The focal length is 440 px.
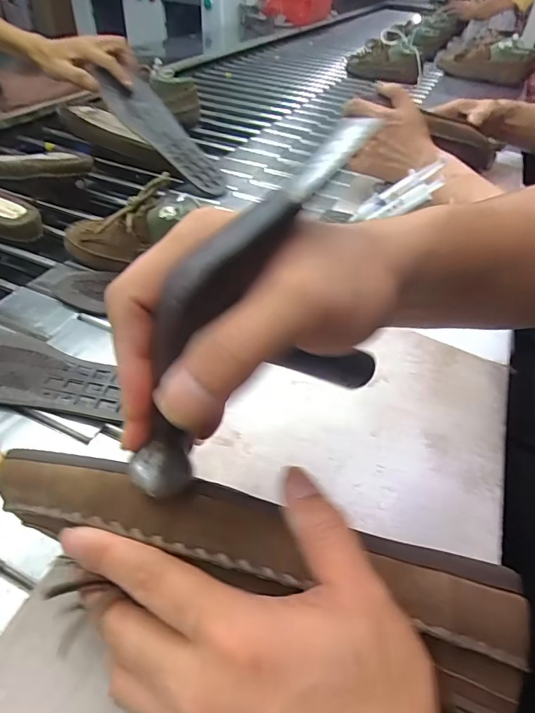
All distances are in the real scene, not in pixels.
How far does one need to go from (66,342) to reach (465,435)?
1.310ft

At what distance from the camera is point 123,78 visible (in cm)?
73.3

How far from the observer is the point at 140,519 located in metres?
0.195

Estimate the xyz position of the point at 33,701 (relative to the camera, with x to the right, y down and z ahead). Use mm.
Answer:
(-115, 170, 217)

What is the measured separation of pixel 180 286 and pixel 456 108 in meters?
0.729

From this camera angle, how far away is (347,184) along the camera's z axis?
0.832m

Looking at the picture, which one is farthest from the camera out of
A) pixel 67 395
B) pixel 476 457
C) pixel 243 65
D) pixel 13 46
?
pixel 243 65

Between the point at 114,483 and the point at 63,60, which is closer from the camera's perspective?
the point at 114,483

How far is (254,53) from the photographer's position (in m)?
1.775

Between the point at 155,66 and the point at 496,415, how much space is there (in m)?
0.967

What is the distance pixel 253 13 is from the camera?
6.453ft

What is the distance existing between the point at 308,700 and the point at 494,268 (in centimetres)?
21.7

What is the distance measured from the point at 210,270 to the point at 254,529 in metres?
0.119

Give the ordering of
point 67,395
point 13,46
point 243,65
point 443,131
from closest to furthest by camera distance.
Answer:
1. point 67,395
2. point 443,131
3. point 13,46
4. point 243,65

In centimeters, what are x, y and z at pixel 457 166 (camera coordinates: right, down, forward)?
(24.2, -24.2, 56.6)

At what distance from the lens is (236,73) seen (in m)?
1.522

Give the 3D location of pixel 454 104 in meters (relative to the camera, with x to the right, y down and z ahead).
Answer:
(0.295, -0.398, 0.699)

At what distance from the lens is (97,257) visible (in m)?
0.555

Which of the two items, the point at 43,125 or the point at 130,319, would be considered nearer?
the point at 130,319

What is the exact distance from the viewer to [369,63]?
152.8 centimetres

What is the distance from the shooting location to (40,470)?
212 mm

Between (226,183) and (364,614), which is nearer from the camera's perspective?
(364,614)

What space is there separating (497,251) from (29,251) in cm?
58.8
